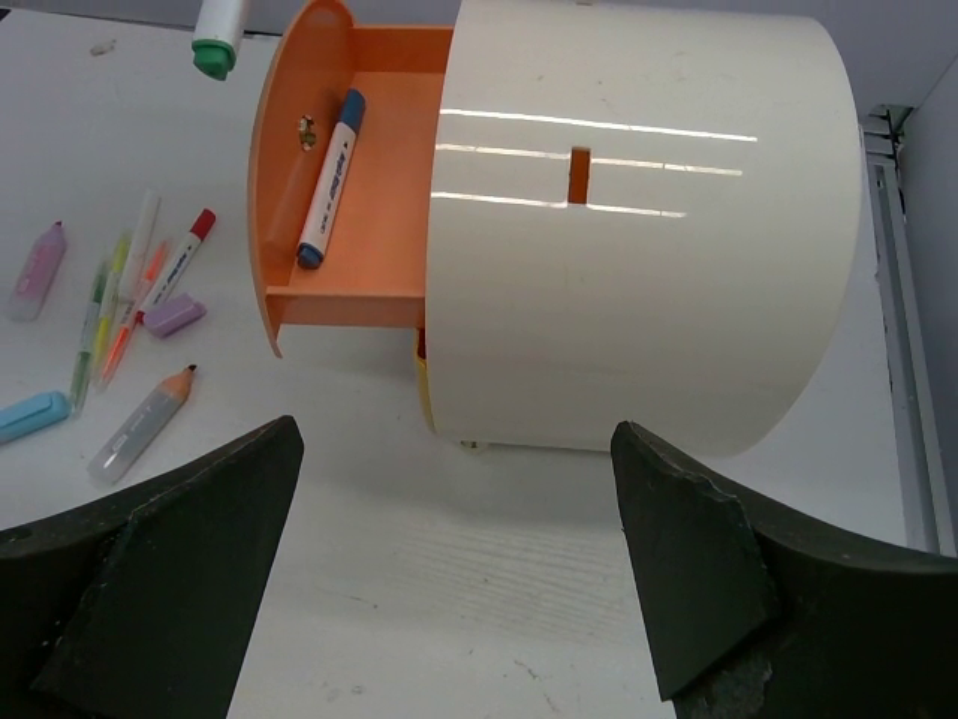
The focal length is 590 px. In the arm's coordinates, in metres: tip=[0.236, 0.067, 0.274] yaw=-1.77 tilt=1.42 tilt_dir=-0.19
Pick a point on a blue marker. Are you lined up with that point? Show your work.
Blue marker: pixel (315, 240)
Where the gripper would land if it went straight down: (483, 600)
Offset right in the picture ≈ -0.074 m
Offset up in the picture ≈ 0.129 m
Picture right, in the arm's axes = (cos(yaw), sin(yaw)) = (cos(-1.77), sin(-1.77)) = (-0.198, -0.980)
Picture up, in the arm's axes = (-sin(yaw), cos(yaw)) = (0.980, -0.198)
Move = offset right * picture right + offset up * picture up = -0.074 * (-0.198, -0.980) + 0.129 * (0.980, -0.198) = (0.141, 0.047) m
Target = tip + move = (0.236, 0.067) + (0.141, 0.047) = (0.377, 0.114) m
Length of the move = sqrt(0.141^2 + 0.047^2) = 0.149 m
Lined up (within 0.02 m)? 0.149 >= 0.02, so no
